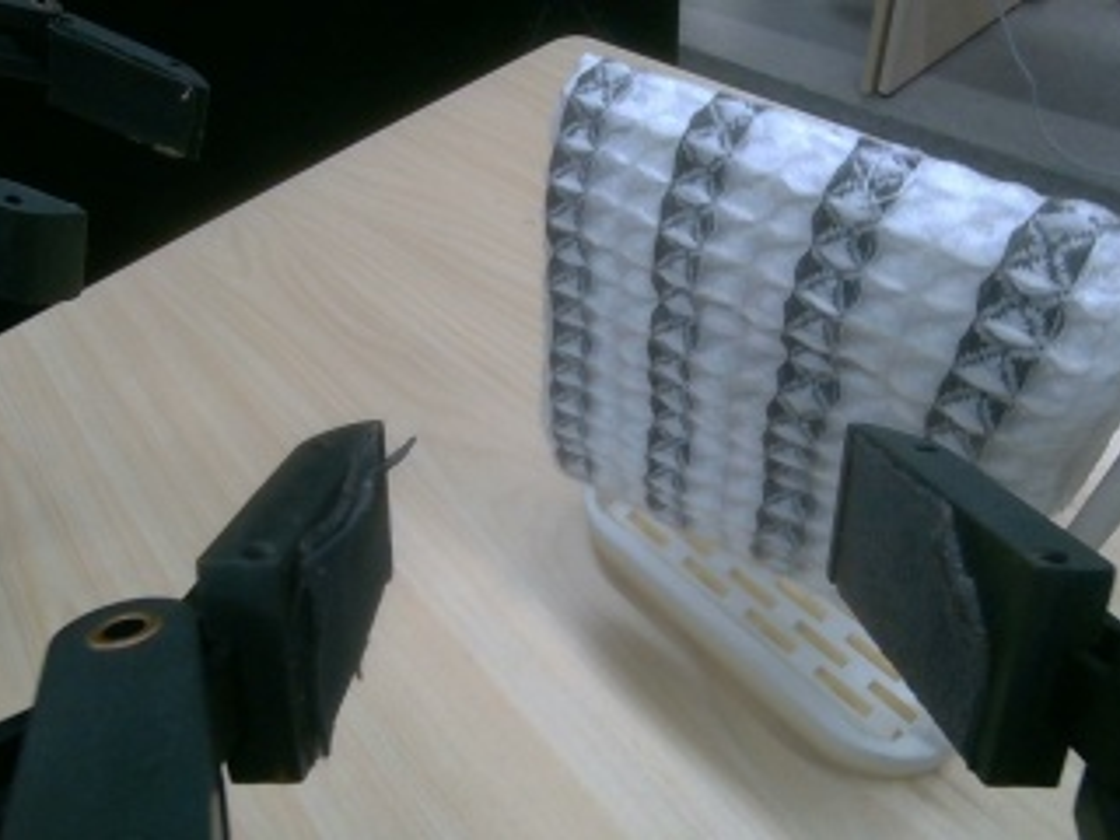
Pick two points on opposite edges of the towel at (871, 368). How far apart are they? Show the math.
Physical size ≈ 13.3 cm
Endpoints: (546, 268), (1104, 440)
Size in pixels = √((1104 − 546)² + (440 − 268)²) = 584 px
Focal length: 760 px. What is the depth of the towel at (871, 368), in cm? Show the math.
Depth = focal length × physical size / size in pixels = 760 × 13.3 / 584 = 17.3 cm
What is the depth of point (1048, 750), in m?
0.070
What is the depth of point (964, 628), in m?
0.073
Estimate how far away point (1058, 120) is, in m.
1.529
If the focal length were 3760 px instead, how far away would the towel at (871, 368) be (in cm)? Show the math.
Depth = focal length × physical size / size in pixels = 3760 × 13.3 / 584 = 85.6 cm
